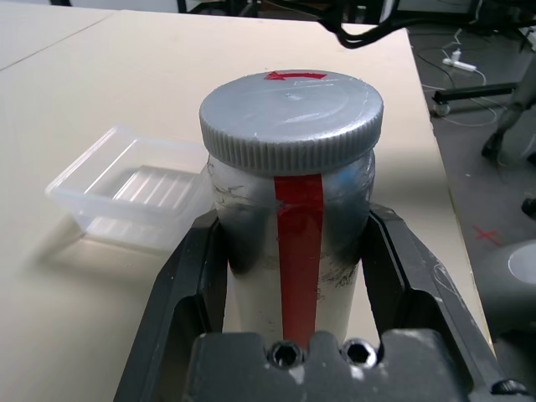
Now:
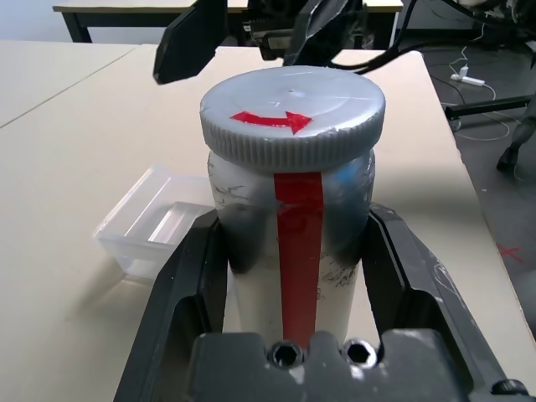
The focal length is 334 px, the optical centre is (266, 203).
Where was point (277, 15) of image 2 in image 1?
out of view
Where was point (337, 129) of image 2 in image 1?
moved
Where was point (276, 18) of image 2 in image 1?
out of view
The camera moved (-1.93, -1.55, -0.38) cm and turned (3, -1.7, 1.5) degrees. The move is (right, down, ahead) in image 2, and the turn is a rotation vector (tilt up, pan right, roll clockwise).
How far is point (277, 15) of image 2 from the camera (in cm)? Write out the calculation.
Same point in image 1: out of view, so can't triangulate
Depth ≈ 21.0 cm
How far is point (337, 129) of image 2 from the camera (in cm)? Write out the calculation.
Same point in image 1: it moved, so can't triangulate
Depth ≈ 7.6 cm
